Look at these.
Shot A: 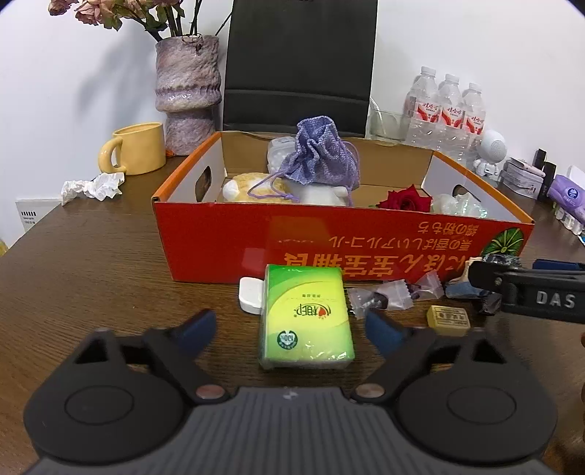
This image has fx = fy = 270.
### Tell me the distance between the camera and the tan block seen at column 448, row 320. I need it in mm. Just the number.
166

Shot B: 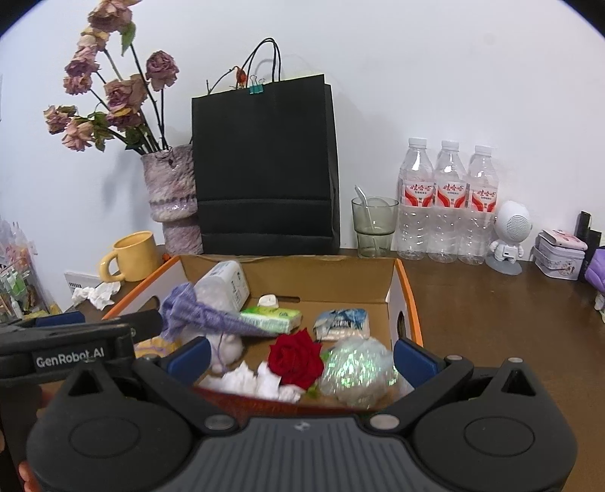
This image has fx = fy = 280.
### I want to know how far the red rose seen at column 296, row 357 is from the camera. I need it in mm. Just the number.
250

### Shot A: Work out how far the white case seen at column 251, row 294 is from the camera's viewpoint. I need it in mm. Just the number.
178

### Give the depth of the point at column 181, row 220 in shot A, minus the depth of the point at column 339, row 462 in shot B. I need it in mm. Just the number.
125

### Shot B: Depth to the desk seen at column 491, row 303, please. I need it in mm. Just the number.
363

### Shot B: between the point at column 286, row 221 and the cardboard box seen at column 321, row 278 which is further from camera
point at column 286, row 221

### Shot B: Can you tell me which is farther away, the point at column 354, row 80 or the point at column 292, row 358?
point at column 354, row 80

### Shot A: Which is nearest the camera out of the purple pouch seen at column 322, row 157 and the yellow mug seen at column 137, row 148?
purple pouch

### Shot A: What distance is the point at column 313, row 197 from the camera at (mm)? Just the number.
242

